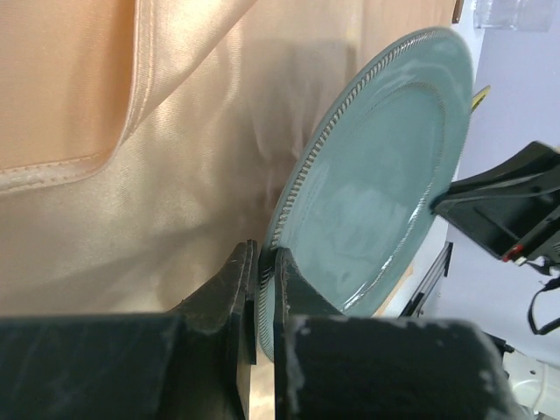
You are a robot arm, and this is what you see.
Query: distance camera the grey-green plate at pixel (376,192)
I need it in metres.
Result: Approximately 0.232 metres.
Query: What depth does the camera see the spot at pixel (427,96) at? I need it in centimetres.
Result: The camera is 20.4 centimetres from the spot at pixel (427,96).
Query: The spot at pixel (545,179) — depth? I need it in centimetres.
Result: Looks like 27.3 centimetres.
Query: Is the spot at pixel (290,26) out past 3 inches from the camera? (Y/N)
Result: Y
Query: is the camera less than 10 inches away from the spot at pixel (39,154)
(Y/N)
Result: Y
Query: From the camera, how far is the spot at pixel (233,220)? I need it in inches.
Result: About 7.0 inches.
